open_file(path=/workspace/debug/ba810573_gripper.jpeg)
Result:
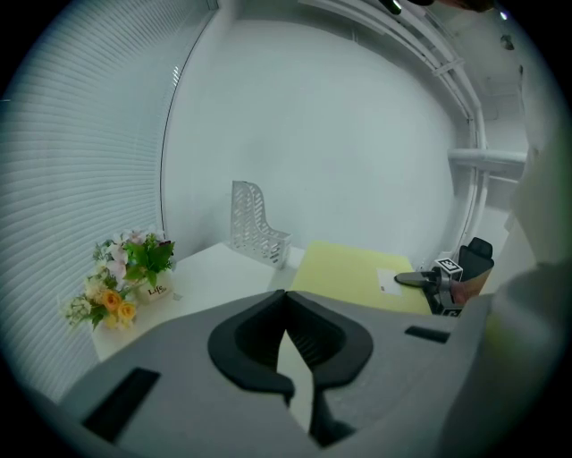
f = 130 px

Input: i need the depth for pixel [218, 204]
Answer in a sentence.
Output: The distance between the lens and pixel [218, 204] is 879 mm.
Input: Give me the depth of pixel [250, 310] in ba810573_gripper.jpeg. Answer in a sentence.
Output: The distance from the camera to pixel [250, 310] in ba810573_gripper.jpeg is 73 mm.
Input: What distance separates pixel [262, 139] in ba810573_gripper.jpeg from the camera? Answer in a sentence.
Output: Seen from the camera, pixel [262, 139] in ba810573_gripper.jpeg lies at a depth of 805 mm.
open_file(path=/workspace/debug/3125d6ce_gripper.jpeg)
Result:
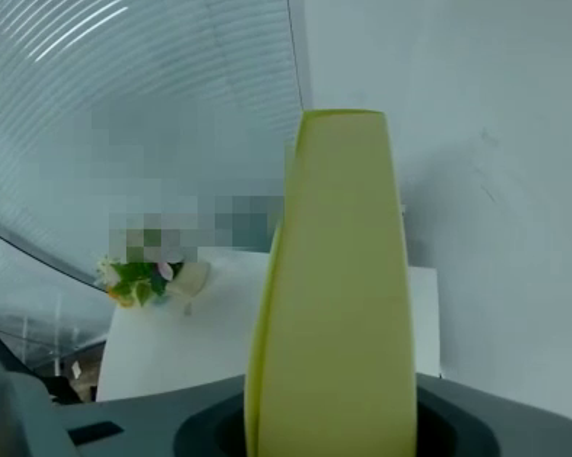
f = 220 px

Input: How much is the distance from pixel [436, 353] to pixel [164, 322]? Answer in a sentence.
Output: The Euclidean distance from pixel [436, 353] to pixel [164, 322] measures 586 mm.
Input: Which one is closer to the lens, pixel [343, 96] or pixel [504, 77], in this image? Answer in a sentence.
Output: Of pixel [343, 96] and pixel [504, 77], the lower depth value goes to pixel [504, 77].
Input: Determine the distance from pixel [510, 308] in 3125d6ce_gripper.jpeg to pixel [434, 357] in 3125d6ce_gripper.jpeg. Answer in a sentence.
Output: The distance separating pixel [510, 308] in 3125d6ce_gripper.jpeg and pixel [434, 357] in 3125d6ce_gripper.jpeg is roughly 227 mm.
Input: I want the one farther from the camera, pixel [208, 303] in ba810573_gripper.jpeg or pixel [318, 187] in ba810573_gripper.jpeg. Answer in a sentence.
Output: Of pixel [208, 303] in ba810573_gripper.jpeg and pixel [318, 187] in ba810573_gripper.jpeg, the camera is farther from pixel [318, 187] in ba810573_gripper.jpeg.
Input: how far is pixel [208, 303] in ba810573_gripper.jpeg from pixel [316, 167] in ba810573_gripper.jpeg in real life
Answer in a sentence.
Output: The direct distance between pixel [316, 167] in ba810573_gripper.jpeg and pixel [208, 303] in ba810573_gripper.jpeg works out to 901 mm.
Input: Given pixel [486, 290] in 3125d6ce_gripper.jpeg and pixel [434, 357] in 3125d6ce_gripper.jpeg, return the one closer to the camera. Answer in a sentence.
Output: For pixel [486, 290] in 3125d6ce_gripper.jpeg versus pixel [434, 357] in 3125d6ce_gripper.jpeg, closer to the camera is pixel [434, 357] in 3125d6ce_gripper.jpeg.
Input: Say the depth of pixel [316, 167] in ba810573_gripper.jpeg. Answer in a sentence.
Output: From the lens, pixel [316, 167] in ba810573_gripper.jpeg is about 843 mm away.
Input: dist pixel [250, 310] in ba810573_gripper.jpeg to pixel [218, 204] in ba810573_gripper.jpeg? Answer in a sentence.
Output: The 3D distance between pixel [250, 310] in ba810573_gripper.jpeg and pixel [218, 204] in ba810573_gripper.jpeg comes to 947 mm.
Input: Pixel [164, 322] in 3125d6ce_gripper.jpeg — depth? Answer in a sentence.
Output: Pixel [164, 322] in 3125d6ce_gripper.jpeg has a depth from the camera of 486 mm.
